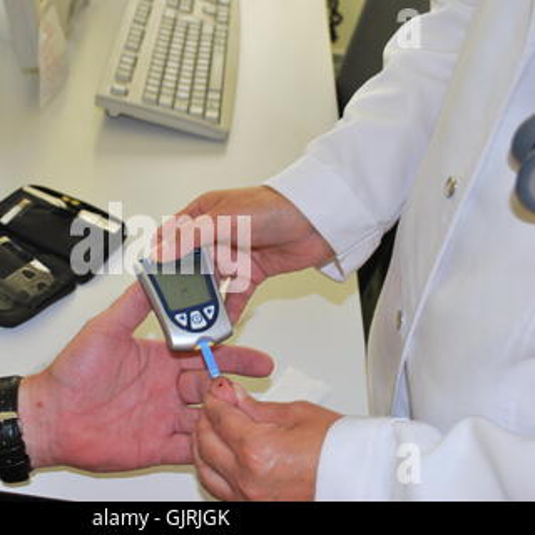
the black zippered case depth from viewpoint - 33 inches
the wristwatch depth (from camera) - 29 inches
